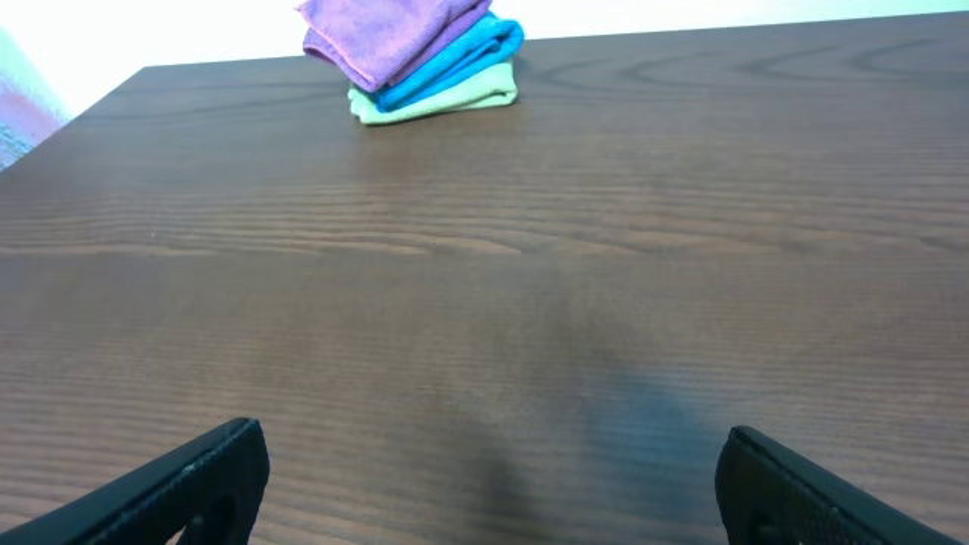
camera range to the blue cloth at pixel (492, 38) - 44.2 centimetres
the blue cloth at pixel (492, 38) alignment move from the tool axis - 0.4 centimetres to the right, 6.8 centimetres up
